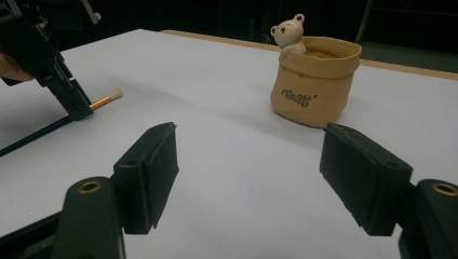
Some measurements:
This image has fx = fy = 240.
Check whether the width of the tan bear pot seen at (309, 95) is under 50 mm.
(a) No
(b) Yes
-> (a) No
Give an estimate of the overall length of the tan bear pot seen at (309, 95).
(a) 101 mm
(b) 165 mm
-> (a) 101 mm
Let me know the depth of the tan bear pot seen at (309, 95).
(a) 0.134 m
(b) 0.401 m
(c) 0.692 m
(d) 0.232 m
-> (d) 0.232 m
